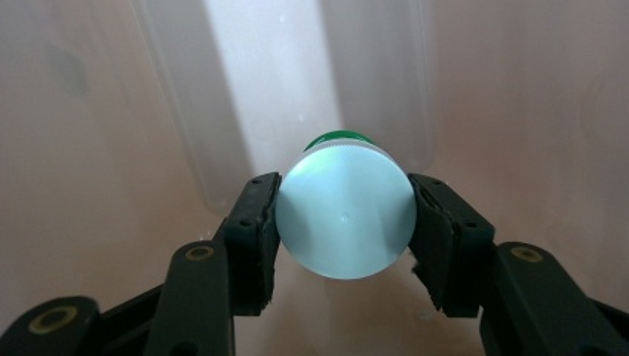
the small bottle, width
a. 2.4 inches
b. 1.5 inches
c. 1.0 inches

b.

